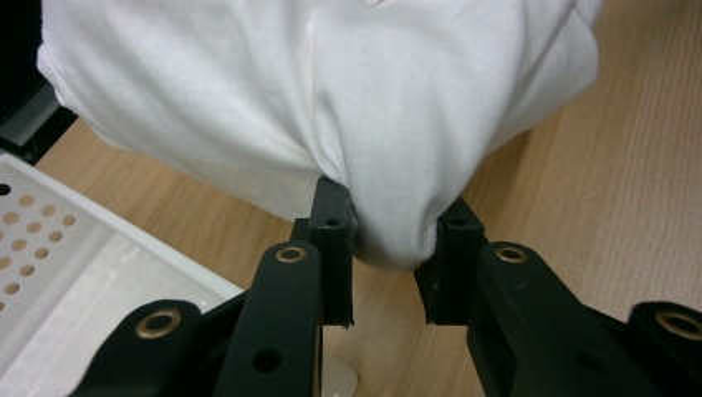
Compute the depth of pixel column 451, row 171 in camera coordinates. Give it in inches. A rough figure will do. 3 in
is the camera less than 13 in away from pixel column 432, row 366 yes
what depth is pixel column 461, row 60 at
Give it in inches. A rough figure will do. 3 in
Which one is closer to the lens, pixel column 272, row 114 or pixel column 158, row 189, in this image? pixel column 272, row 114
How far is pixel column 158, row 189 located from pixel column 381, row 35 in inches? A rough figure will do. 11 in
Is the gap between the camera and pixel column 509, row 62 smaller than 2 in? no
